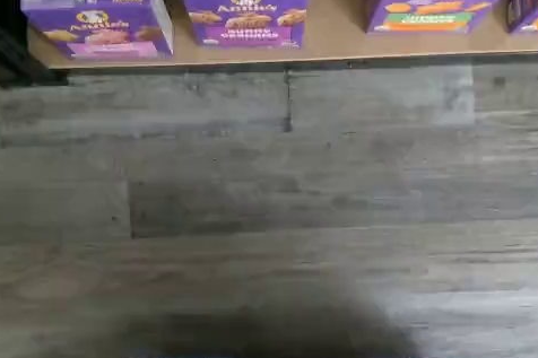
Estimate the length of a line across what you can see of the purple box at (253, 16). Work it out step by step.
True size: about 13.6 cm
Edge pixels: (190, 16), (305, 16)
Size in pixels = 305 - 190 = 115 px
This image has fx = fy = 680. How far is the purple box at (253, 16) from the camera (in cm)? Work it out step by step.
Distance from the camera = focal length * true size / size in pixels = 680 * 13.6 / 115 = 80.4 cm
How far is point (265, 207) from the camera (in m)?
0.989
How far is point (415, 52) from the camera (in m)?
0.923
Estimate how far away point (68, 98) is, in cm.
100.2
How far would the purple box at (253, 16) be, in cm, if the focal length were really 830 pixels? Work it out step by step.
Distance from the camera = focal length * true size / size in pixels = 830 * 13.6 / 115 = 98.2 cm
